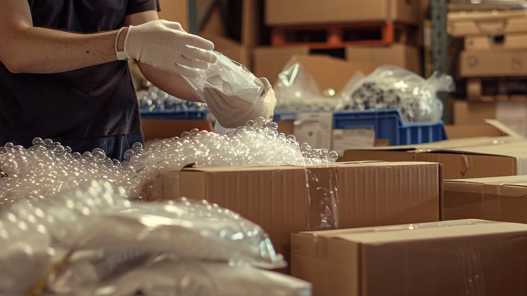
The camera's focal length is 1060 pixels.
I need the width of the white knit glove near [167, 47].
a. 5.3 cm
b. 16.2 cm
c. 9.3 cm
c
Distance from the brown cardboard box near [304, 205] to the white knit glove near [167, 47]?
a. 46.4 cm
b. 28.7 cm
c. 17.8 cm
a
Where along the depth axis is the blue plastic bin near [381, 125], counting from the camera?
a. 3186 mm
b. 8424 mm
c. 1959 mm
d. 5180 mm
a
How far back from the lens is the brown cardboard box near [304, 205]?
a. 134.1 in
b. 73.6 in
b
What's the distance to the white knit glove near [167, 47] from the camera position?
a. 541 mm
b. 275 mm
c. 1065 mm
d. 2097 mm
d
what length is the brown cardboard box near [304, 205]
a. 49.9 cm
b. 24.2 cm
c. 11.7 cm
a
